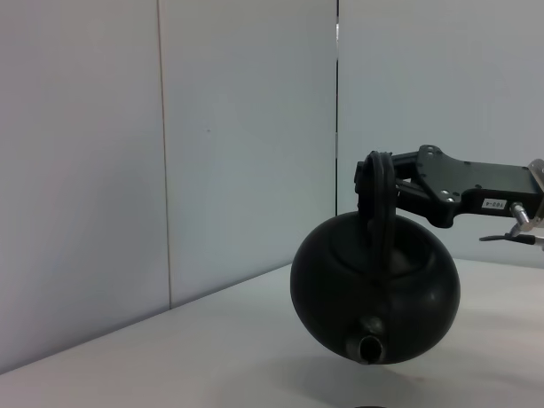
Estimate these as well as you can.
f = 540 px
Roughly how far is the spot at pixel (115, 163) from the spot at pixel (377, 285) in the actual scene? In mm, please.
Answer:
333
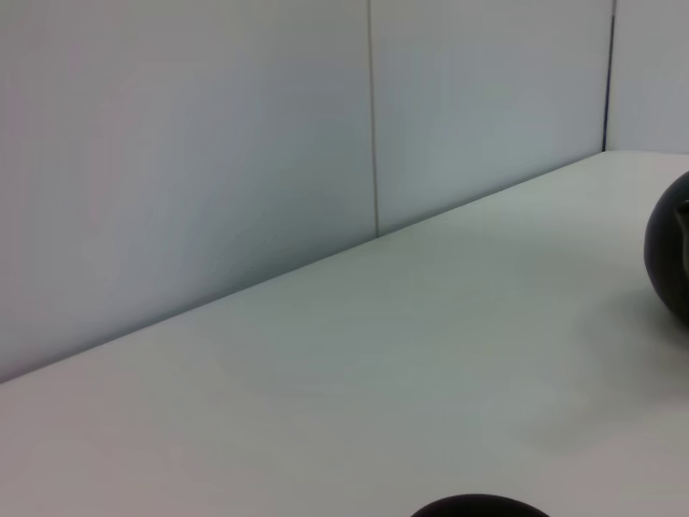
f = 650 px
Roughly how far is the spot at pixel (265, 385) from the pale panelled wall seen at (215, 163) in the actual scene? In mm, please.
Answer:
182
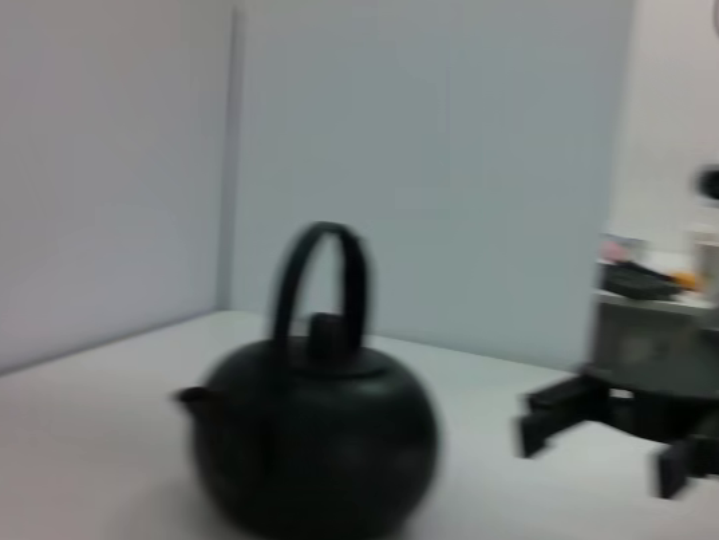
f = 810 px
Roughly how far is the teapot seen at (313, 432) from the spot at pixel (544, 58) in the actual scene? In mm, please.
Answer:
536
